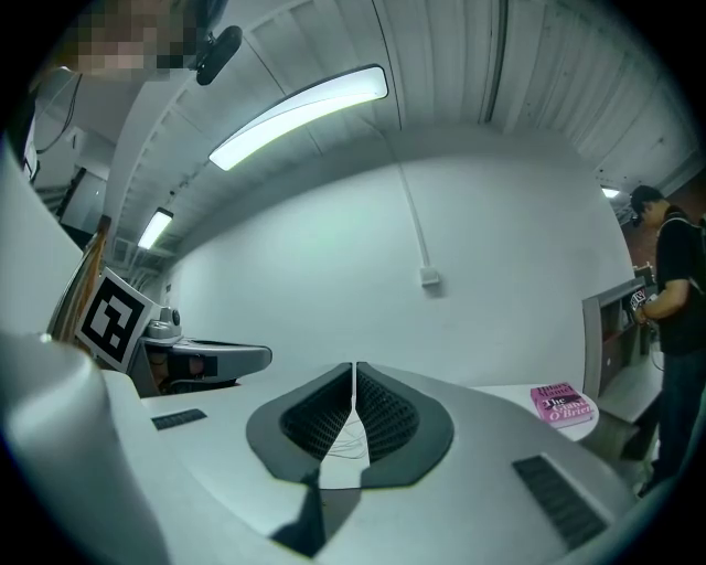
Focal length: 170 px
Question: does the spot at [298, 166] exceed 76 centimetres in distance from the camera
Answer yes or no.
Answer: yes

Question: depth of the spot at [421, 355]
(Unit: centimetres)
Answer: Somewhere near 78.1 centimetres.

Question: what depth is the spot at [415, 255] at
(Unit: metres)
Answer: About 0.884 metres from the camera.

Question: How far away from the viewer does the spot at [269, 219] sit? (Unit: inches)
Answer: I'd estimate 50.9 inches.

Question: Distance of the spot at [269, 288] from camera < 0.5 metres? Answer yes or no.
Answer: no

